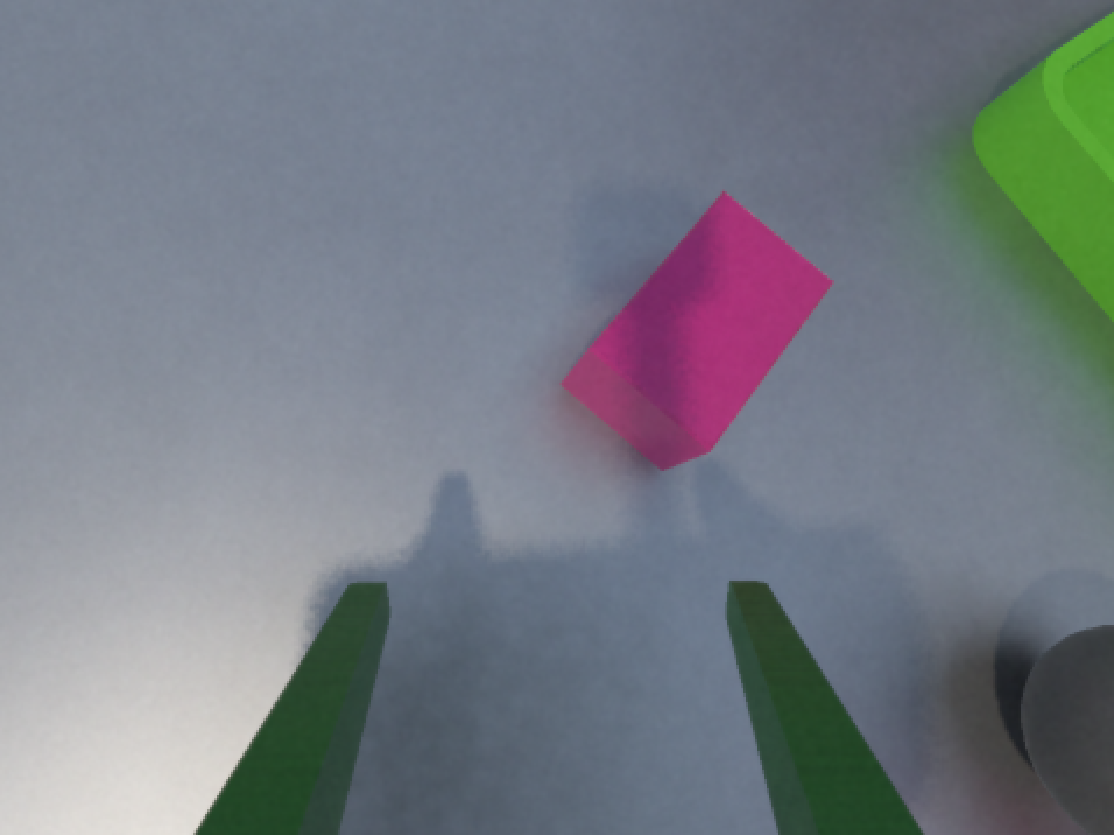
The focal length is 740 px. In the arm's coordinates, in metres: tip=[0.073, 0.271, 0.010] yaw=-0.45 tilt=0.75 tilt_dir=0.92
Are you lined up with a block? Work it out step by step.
Block: at (697, 337)
Where the gripper would land if lowered straight down: (511, 588)
Offset right in the image: about 0.042 m
Offset up in the image: about 0.061 m
Image right, in the arm's axes = (cos(yaw), sin(yaw)) = (cos(-0.45), sin(-0.45)) = (0.900, -0.435)
Image up, in the arm's axes = (-sin(yaw), cos(yaw)) = (0.435, 0.900)
Move = offset right * image right + offset up * image up = 0.042 * (0.900, -0.435) + 0.061 * (0.435, 0.900) = (0.064, 0.037) m
Target = tip + move = (0.073, 0.271) + (0.064, 0.037) = (0.137, 0.308) m
Length of the move = sqrt(0.064^2 + 0.037^2) = 0.074 m
Lined up (within 0.02 m)? 0.074 >= 0.02, so no
